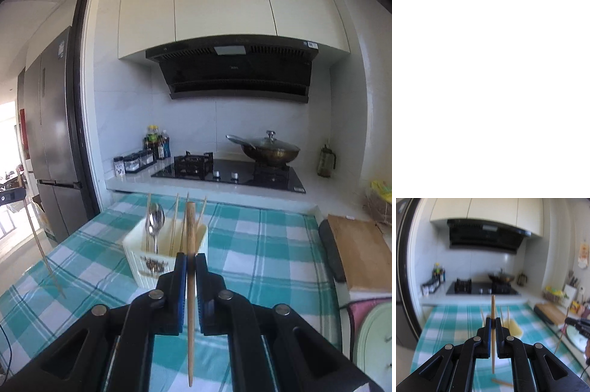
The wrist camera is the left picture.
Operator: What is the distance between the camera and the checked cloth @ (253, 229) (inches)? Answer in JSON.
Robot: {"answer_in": 23.5}
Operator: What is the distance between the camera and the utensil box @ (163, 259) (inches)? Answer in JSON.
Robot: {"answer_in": 12.7}
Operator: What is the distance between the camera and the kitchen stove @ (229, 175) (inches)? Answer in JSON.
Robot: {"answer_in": 36.2}
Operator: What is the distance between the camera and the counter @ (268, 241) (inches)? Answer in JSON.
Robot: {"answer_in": 20.9}
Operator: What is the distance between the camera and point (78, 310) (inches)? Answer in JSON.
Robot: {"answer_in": 12.0}
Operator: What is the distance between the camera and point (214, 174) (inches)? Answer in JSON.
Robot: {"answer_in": 34.7}
